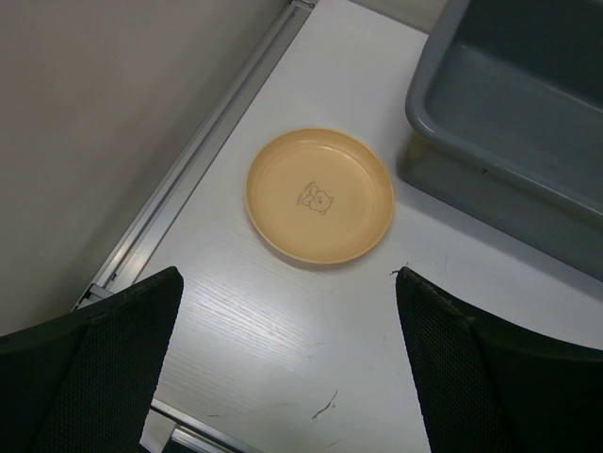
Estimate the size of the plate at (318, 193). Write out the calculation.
True span: about 19.5 cm
Edge pixels: (246, 196), (393, 196)
Apparent span = 393 - 246 = 147 px
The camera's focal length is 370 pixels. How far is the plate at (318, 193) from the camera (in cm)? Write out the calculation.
Distance from the camera = focal length * true span / apparent span = 370 * 19.5 / 147 = 49.1 cm
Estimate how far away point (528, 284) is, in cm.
49.4
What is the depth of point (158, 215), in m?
0.474
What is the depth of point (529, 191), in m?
0.396
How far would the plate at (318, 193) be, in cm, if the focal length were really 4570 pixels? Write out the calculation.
Distance from the camera = focal length * true span / apparent span = 4570 * 19.5 / 147 = 606.2 cm
